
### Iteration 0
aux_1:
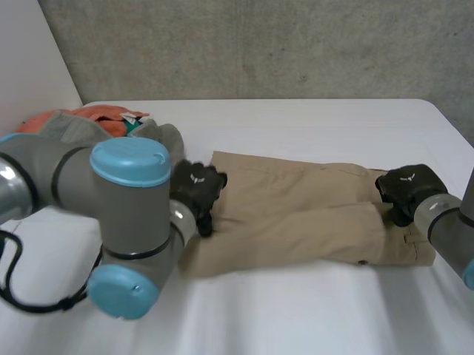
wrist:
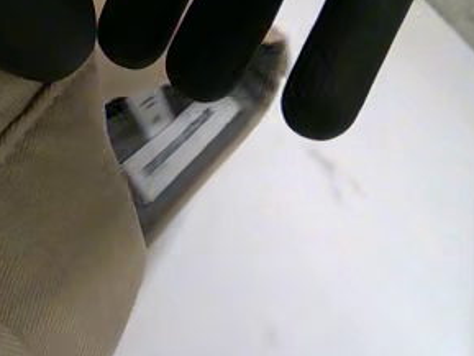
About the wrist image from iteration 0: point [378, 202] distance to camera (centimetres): 35.1
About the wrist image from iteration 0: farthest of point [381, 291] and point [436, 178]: point [436, 178]

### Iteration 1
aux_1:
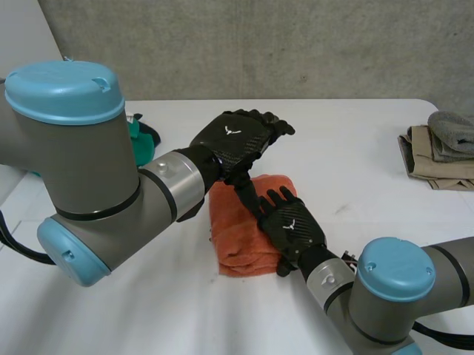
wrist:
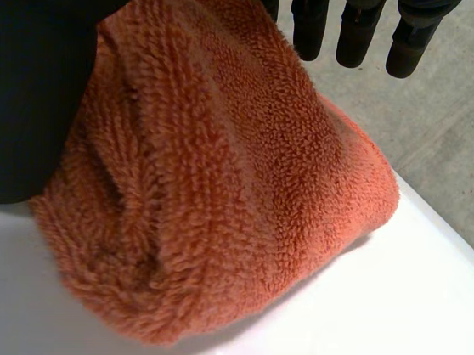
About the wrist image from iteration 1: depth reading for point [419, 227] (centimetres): 37.8
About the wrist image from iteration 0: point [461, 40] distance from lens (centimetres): 66.6

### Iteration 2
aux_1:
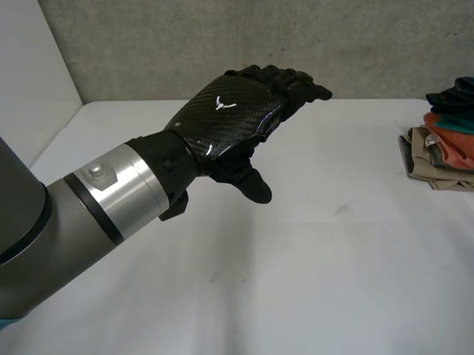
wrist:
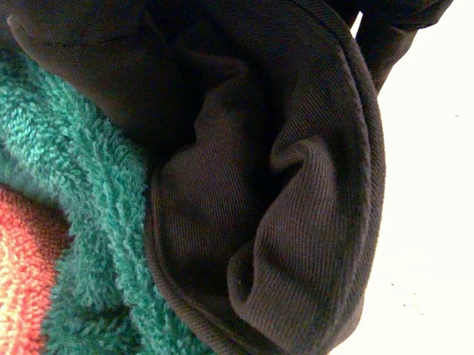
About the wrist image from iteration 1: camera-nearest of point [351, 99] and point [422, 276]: point [422, 276]
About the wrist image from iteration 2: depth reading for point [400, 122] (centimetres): 57.7
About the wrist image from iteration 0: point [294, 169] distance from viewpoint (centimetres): 31.2
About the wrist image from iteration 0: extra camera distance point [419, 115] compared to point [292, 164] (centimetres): 14.6
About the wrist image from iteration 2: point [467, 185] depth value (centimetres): 55.2
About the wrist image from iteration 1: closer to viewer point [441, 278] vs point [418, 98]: point [441, 278]
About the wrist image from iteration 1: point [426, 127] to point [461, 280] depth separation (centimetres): 29.9
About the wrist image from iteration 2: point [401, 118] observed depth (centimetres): 57.8
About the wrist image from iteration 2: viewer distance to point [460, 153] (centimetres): 56.2
